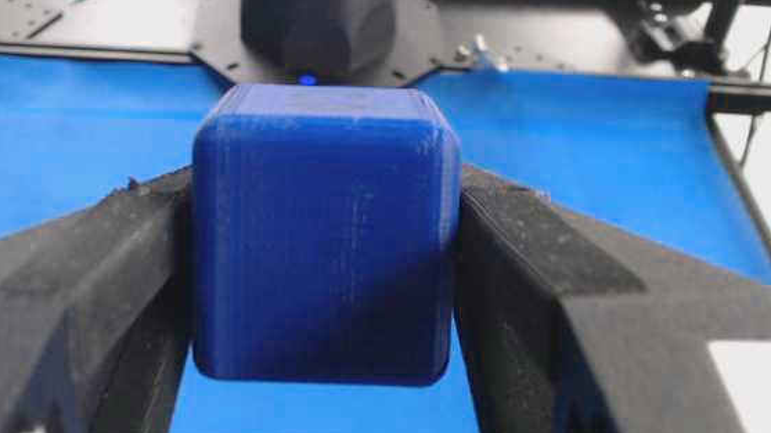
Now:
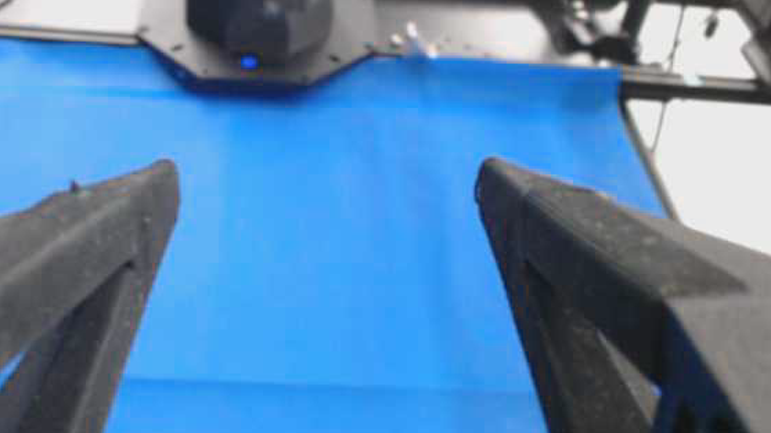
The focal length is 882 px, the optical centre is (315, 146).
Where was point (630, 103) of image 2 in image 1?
[717, 116]
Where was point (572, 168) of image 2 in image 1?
[657, 191]
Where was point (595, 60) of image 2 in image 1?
[678, 69]
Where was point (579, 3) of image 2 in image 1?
[657, 6]
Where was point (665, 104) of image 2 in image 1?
[754, 117]
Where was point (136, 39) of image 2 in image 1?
[190, 57]
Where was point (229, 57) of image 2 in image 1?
[286, 75]
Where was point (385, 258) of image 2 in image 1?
hidden
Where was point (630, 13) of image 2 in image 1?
[715, 16]
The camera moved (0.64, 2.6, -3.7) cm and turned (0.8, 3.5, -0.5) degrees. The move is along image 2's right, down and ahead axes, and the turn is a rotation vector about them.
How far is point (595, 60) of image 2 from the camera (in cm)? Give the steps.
In image 1: (678, 69)
Lens distortion: small
With the camera's turn undone = (678, 69) rotated by (-0.8, -3.5, 0.5) degrees = (617, 86)
Disparity in y = 86 - 60 = 26 px
Pixels from centre = 86 - 146 = -60 px
Depth = (focal length * move down - pixels from centre * move ahead) / disparity = (882 * 2.6 - (-60) * (-3.7)) / 26 = (2293.2 - 222) / 26 = 2071.2 / 26 = 79.7 cm
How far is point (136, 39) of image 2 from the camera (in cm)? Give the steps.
In image 1: (190, 57)
Lens distortion: small
With the camera's turn undone = (190, 57) rotated by (-0.8, -3.5, 0.5) degrees = (135, 67)
Disparity in y = 67 - 39 = 28 px
Pixels from centre = 67 - 146 = -79 px
Depth = (focal length * move down - pixels from centre * move ahead) / disparity = (882 * 2.6 - (-79) * (-3.7)) / 28 = (2293.2 - 292.3) / 28 = 2000.9 / 28 = 71.5 cm
